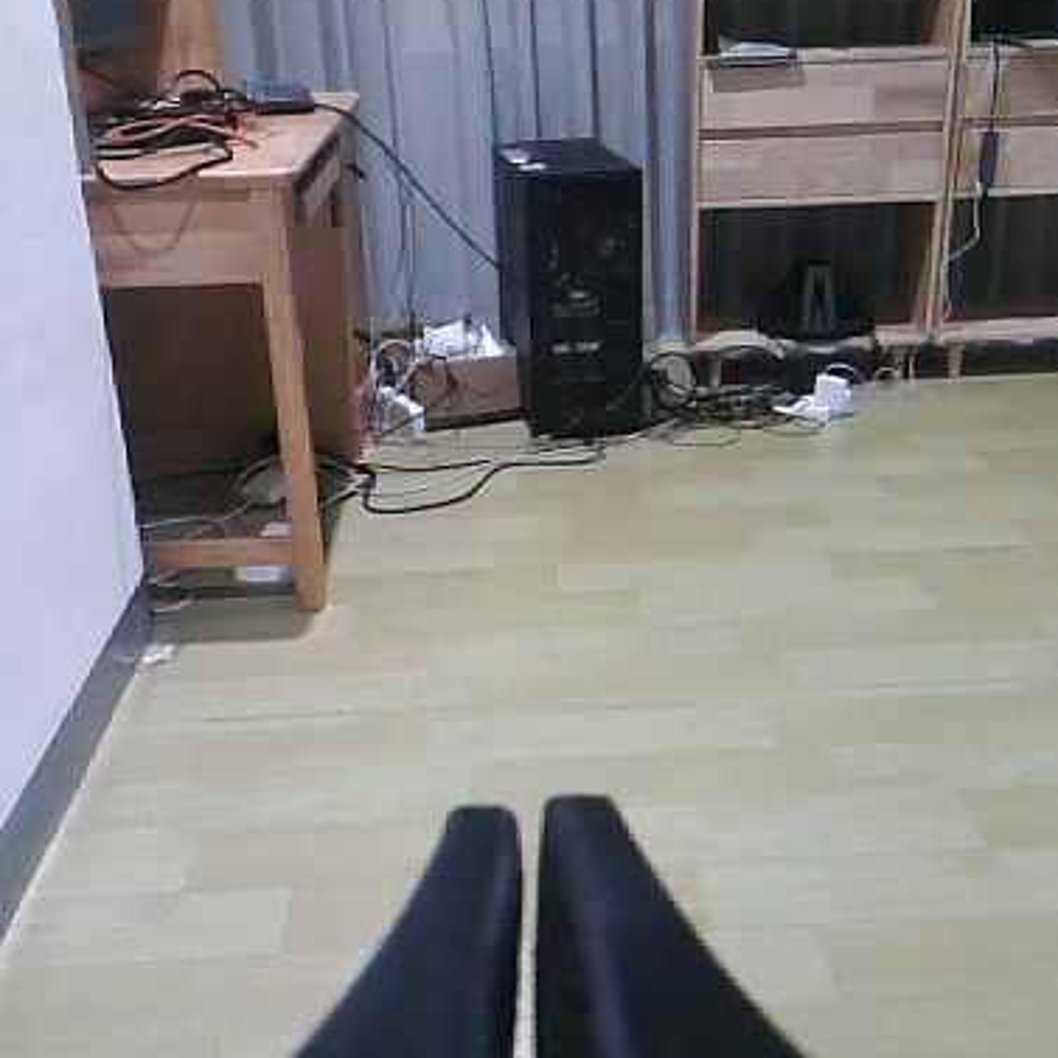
Depth to the black computer tower, please. No need to be exact. Tell me briefly.
=> That's 2.9 m.
From end to end, how long is the black computer tower? No need to be exact. Tell me briefly.
=> Roughly 0.7 m.
